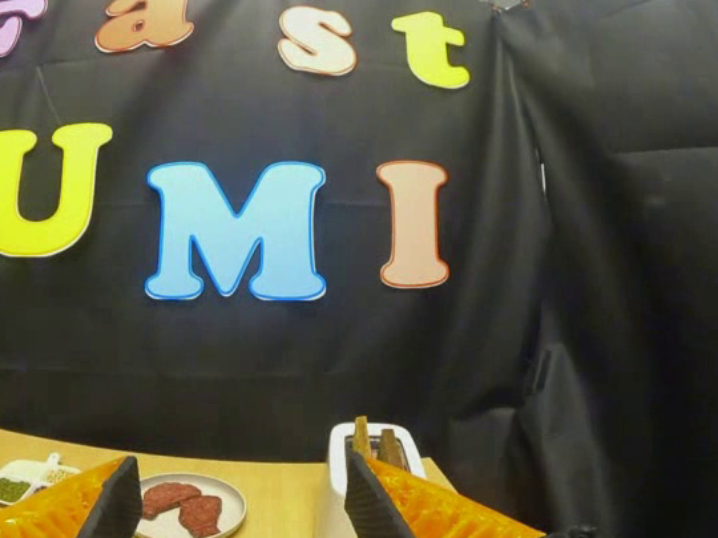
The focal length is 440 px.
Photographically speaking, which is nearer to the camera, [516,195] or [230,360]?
[230,360]

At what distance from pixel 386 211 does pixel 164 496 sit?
76.4 cm

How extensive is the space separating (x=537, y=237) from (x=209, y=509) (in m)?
0.927

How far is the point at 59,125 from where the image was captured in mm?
703

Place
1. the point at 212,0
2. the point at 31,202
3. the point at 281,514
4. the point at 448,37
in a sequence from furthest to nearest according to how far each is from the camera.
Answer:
1. the point at 448,37
2. the point at 212,0
3. the point at 31,202
4. the point at 281,514

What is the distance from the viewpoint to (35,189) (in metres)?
0.681

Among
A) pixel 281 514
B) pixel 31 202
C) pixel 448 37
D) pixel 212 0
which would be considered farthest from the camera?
pixel 448 37

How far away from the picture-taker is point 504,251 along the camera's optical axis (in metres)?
0.991

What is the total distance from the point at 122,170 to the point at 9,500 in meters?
0.746

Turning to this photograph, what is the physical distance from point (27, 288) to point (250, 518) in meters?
0.667

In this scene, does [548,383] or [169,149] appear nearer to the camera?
[169,149]

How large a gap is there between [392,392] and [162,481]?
54.4cm

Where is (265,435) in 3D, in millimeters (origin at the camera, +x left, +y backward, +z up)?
(185, -839, -406)

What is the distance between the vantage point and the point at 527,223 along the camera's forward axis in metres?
0.972

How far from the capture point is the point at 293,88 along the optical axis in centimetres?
88.1

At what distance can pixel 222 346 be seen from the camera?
0.812 meters

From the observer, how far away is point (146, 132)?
77.2cm

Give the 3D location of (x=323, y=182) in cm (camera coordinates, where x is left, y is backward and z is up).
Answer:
(6.9, -88.9, 20.7)

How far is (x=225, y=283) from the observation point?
81.3cm

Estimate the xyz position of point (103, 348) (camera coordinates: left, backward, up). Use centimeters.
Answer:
(50.4, -72.7, -18.3)

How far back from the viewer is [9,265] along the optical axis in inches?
25.84

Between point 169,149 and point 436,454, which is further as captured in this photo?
point 436,454

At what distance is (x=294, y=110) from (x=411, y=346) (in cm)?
64.4
